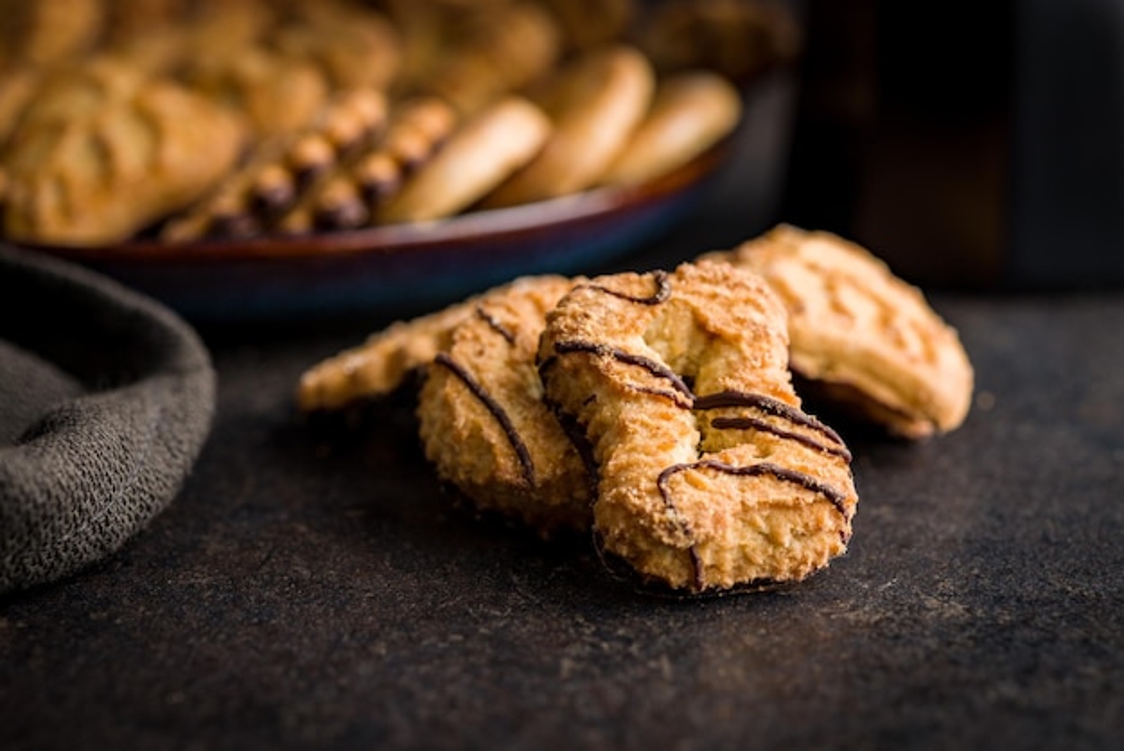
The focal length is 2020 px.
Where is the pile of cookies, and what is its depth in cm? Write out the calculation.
Position in the image: (674, 403)
Opposite edges: (302, 408), (970, 392)
Apparent size = √((970 - 302)² + (408 - 392)²) = 668 px
Physical size ≈ 13.0 cm
Distance = focal length · physical size / apparent size = 2020 · 13.0 / 668 = 39.3 cm
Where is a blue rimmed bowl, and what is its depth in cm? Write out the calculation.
Position in the image: (397, 252)
Opposite edges: (36, 247), (693, 203)
Apparent size = √((693 - 36)² + (247 - 203)²) = 658 px
Physical size ≈ 16.4 cm
Distance = focal length · physical size / apparent size = 2020 · 16.4 / 658 = 50.3 cm
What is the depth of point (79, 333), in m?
0.45
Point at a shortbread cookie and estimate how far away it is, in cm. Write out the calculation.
Position in the image: (697, 428)
Opposite edges: (604, 277), (790, 579)
Apparent size = √((790 - 604)² + (579 - 277)²) = 355 px
Physical size ≈ 6.7 cm
Distance = focal length · physical size / apparent size = 2020 · 6.7 / 355 = 38.1 cm
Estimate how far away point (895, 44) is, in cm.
54.5
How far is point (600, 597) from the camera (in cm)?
37.8
